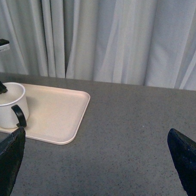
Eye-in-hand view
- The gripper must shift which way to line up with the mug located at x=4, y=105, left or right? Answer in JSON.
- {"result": "left"}
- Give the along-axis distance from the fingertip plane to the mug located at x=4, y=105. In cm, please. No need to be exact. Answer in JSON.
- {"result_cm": 25}
